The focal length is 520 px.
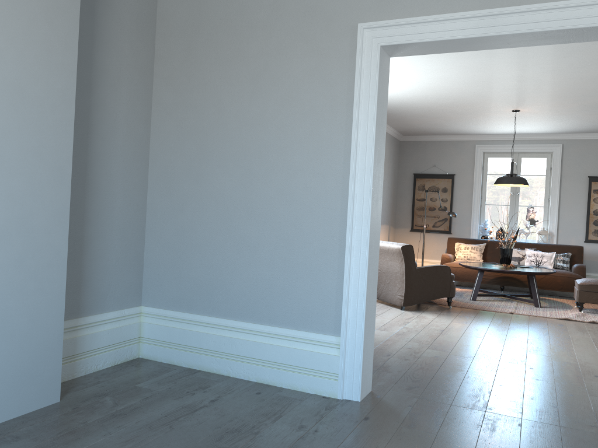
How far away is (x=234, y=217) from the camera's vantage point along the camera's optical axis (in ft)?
11.1

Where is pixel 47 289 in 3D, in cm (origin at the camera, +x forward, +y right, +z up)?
(265, -129, -35)

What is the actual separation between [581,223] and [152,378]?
26.8 ft

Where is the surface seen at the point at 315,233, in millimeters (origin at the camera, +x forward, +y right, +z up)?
(3156, 98, -76)

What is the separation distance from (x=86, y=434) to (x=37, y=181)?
1.24 m

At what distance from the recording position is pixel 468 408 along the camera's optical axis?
3.00 m

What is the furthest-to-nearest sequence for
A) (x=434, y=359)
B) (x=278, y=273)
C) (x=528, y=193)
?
(x=528, y=193) > (x=434, y=359) > (x=278, y=273)

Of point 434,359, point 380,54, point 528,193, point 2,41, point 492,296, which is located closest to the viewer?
point 2,41

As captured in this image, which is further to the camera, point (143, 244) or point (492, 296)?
point (492, 296)

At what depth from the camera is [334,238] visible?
310cm

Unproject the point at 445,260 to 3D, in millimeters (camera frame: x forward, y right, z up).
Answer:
(8717, 2472, -671)

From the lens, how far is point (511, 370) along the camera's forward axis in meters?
3.84

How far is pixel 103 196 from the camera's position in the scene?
333cm

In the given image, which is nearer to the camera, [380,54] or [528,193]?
[380,54]

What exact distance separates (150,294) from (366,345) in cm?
159

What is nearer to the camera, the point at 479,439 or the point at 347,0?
the point at 479,439

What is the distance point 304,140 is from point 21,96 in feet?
5.05

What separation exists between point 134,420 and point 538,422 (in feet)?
7.04

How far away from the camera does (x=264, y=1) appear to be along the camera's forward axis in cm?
332

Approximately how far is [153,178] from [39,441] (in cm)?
189

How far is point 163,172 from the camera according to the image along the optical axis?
364 centimetres

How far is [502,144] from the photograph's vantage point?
372 inches

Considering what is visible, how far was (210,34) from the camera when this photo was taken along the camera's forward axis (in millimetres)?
3496
